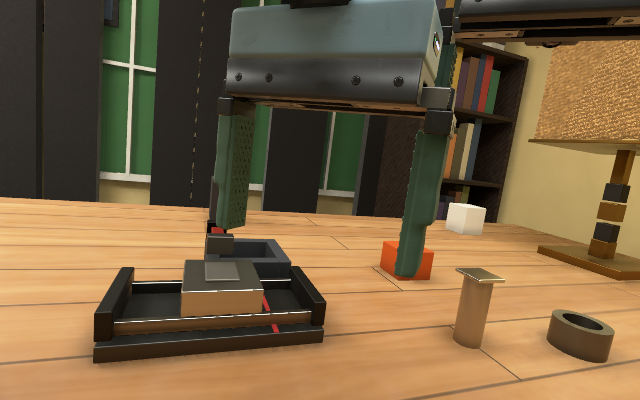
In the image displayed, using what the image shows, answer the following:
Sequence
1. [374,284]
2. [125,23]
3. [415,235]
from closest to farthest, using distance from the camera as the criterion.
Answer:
[415,235]
[374,284]
[125,23]

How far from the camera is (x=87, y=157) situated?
269.2 centimetres

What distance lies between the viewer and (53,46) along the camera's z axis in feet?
8.193

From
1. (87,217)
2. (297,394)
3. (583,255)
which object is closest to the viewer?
(297,394)

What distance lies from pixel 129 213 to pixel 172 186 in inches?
85.69

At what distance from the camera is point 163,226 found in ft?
2.721

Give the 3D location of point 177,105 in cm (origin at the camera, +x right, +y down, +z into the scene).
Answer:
(-121.3, -80.5, 284.4)

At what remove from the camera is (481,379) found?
37.5 cm

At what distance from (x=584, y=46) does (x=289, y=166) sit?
2.572 meters

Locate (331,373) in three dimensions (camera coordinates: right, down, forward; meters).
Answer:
(0.012, 0.184, 0.354)

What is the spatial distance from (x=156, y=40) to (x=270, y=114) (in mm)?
1124

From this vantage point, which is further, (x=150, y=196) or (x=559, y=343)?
(x=150, y=196)

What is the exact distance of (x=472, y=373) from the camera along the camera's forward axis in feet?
1.259

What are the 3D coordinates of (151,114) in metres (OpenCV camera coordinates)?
(-1.481, -0.751, 2.935)

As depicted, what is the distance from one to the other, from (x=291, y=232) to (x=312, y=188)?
247.0 cm

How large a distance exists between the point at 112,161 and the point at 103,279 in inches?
112.09

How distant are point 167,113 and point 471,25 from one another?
3.029 m

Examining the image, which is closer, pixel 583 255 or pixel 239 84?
pixel 239 84

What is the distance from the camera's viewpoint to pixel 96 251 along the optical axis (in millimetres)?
613

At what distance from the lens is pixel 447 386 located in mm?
356

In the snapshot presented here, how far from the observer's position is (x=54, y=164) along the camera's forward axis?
262.7cm

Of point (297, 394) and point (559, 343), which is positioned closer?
point (297, 394)

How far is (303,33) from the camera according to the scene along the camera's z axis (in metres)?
0.171
